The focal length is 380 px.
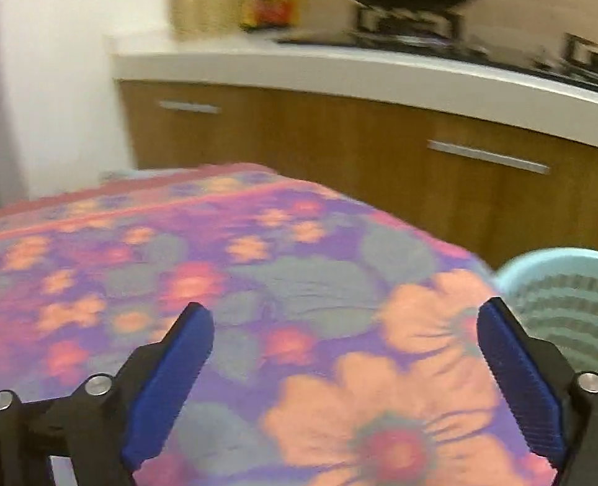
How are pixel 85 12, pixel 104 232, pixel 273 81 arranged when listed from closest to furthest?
pixel 104 232 → pixel 273 81 → pixel 85 12

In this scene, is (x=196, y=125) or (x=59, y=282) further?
(x=196, y=125)

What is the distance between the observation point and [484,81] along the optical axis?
0.352m

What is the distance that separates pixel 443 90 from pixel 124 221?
362mm

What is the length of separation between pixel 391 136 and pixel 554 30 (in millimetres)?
649

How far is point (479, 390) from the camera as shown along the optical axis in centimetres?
17.4

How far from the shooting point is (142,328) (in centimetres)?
22.7

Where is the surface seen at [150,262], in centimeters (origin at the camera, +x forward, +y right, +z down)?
(28.0, -11.5, 1.7)

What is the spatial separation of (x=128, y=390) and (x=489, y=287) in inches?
9.42

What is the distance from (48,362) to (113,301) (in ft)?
0.222

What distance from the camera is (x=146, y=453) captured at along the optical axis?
6.8 centimetres

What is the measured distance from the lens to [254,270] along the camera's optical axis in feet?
0.882

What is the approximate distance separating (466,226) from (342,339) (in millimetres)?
332

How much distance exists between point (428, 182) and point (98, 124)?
2.056 feet

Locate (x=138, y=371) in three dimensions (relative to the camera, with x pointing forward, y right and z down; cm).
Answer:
(8.1, -3.8, 3.0)

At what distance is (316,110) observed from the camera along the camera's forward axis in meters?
0.492

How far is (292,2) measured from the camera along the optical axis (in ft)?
2.906

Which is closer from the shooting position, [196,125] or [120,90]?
[196,125]

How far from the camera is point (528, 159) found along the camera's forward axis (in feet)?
1.244

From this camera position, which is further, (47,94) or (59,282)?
(47,94)

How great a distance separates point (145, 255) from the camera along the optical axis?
0.945ft

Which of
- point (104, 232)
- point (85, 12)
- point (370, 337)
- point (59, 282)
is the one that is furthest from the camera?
point (85, 12)

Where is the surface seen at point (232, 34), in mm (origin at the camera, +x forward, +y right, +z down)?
(795, -169, -483)
